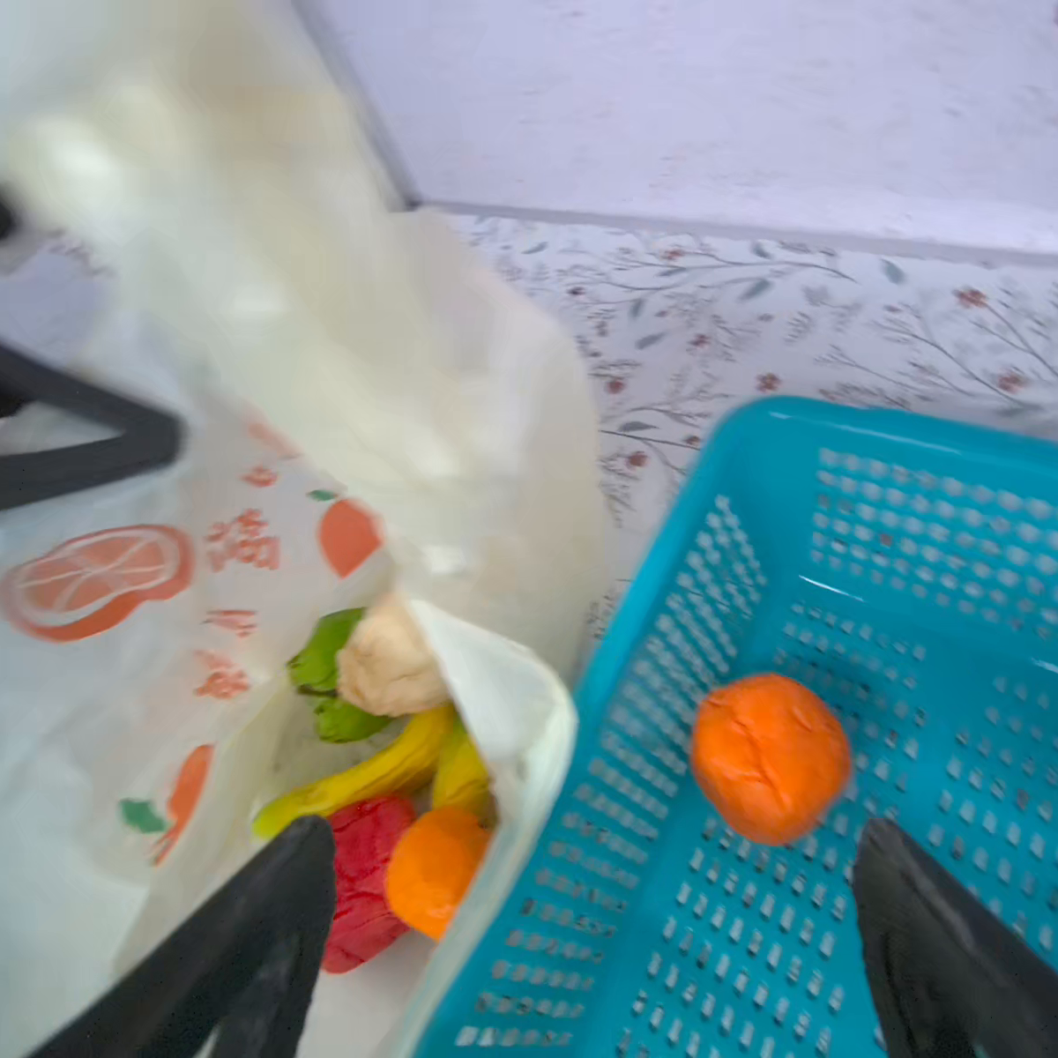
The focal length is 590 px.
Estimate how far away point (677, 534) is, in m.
0.27
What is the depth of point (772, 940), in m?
0.26
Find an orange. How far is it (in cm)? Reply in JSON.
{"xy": [769, 747], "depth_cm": 25.7}
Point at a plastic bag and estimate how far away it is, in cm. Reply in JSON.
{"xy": [69, 641], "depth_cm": 20.0}
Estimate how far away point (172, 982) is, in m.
0.06
